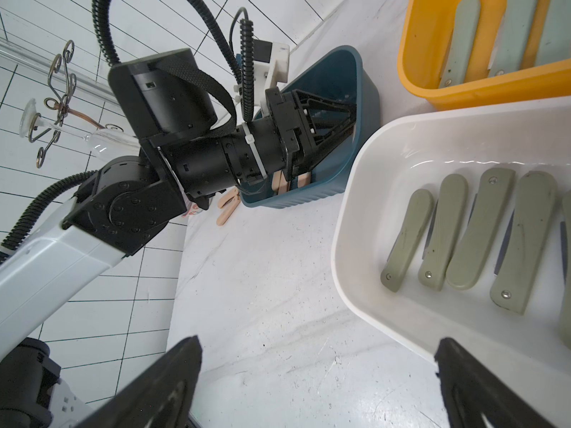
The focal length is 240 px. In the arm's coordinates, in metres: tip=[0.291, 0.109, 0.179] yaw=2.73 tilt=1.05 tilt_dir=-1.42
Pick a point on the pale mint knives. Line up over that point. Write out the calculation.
Pale mint knives: at (511, 40)
Going straight down, the gripper lands at: (445, 330)
Gap right in the picture ≈ 0.095 m
Gap up in the picture ≈ 0.219 m
Picture right, in the arm's axes = (cos(yaw), sin(yaw)) = (cos(2.73), sin(2.73)) = (-0.916, 0.400)
Picture up, in the arm's axes = (-sin(yaw), cos(yaw)) = (-0.400, -0.916)
Move = gap right × picture right + gap up × picture up = 0.095 × (-0.916, 0.400) + 0.219 × (-0.400, -0.916) = (-0.175, -0.163) m
Goal = tip + move = (0.291, 0.109) + (-0.175, -0.163) = (0.116, -0.054) m
Length of the move = √((-0.175)² + (-0.163)²) = 0.239 m
Lined up already (within 0.02 m)? 0.239 ≥ 0.02, so no
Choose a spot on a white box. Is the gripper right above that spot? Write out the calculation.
White box: at (345, 237)
Going straight down, the gripper lands at: (445, 330)
Gap right in the picture ≈ -0.066 m
Gap up in the picture ≈ 0.078 m
Picture right, in the arm's axes = (cos(yaw), sin(yaw)) = (cos(2.73), sin(2.73)) = (-0.916, 0.400)
Picture up, in the arm's axes = (-sin(yaw), cos(yaw)) = (-0.400, -0.916)
Move = gap right × picture right + gap up × picture up = -0.066 × (-0.916, 0.400) + 0.078 × (-0.400, -0.916) = (0.029, -0.098) m
Goal = tip + move = (0.291, 0.109) + (0.029, -0.098) = (0.320, 0.011) m
Length of the move = √(0.029² + (-0.098)²) = 0.102 m
Lined up (within 0.02 m)? 0.102 ≥ 0.02, so no
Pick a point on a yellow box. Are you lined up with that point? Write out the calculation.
Yellow box: at (414, 66)
Going straight down, the gripper lands at: (445, 330)
Gap right in the picture ≈ 0.024 m (measured parallel to the ground, though from here the point appears left of the landing spot)
Gap up in the picture ≈ 0.220 m
Picture right, in the arm's axes = (cos(yaw), sin(yaw)) = (cos(2.73), sin(2.73)) = (-0.916, 0.400)
Picture up, in the arm's axes = (-sin(yaw), cos(yaw)) = (-0.400, -0.916)
Move = gap right × picture right + gap up × picture up = 0.024 × (-0.916, 0.400) + 0.220 × (-0.400, -0.916) = (-0.110, -0.192) m
Goal = tip + move = (0.291, 0.109) + (-0.110, -0.192) = (0.181, -0.083) m
Length of the move = √((-0.110)² + (-0.192)²) = 0.221 m
Lined up (within 0.02 m)? 0.221 ≥ 0.02, so no
